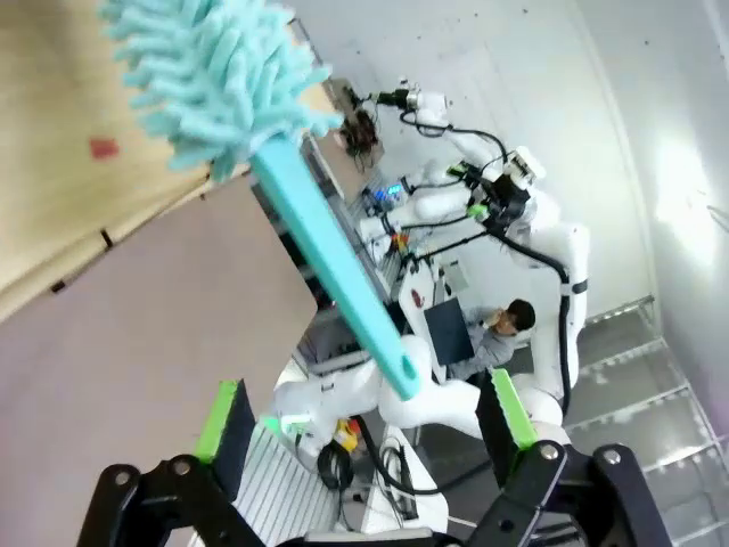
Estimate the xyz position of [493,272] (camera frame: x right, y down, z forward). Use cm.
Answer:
(110.9, -6.0, 349.8)

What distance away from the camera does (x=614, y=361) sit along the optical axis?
3.184 m

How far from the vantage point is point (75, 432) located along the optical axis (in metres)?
0.411

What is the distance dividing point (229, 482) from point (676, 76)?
2.592 meters

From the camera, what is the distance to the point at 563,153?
3028 millimetres

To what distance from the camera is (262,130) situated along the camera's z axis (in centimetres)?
18.2

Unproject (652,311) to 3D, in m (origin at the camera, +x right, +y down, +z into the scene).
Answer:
(2.829, 0.315, 3.421)

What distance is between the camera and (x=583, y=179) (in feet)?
10.113

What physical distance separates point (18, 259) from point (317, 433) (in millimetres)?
946

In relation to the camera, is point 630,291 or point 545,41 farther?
point 630,291

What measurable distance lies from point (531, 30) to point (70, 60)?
131.83 inches

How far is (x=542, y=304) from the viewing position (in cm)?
358.8

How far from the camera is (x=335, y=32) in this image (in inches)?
118.18

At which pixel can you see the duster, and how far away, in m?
[216,79], 0.168 m

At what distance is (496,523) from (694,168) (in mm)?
2714

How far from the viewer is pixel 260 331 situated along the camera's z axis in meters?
0.847

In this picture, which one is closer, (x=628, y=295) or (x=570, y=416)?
(x=570, y=416)

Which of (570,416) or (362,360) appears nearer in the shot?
(362,360)
